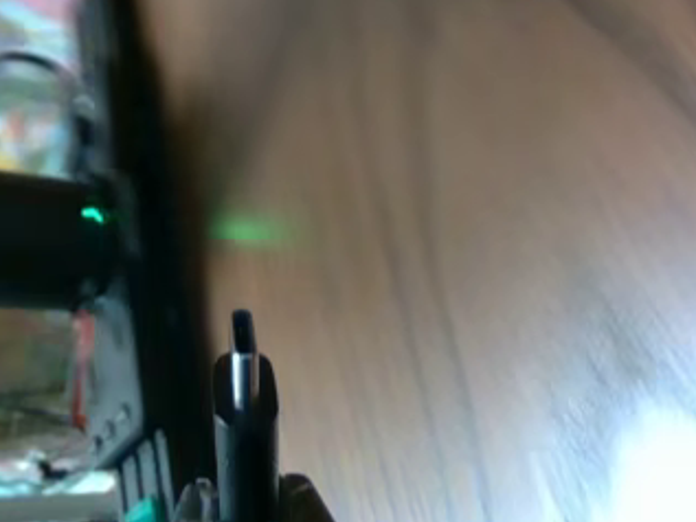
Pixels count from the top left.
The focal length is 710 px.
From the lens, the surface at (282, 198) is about ten inches away.
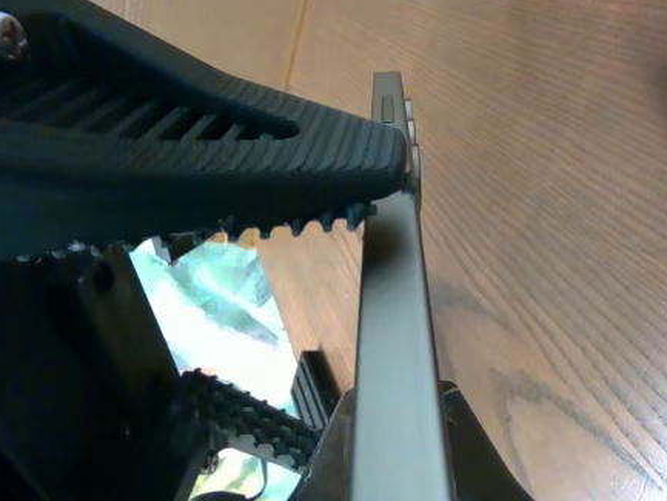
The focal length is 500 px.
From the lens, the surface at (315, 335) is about twenty-two inches away.
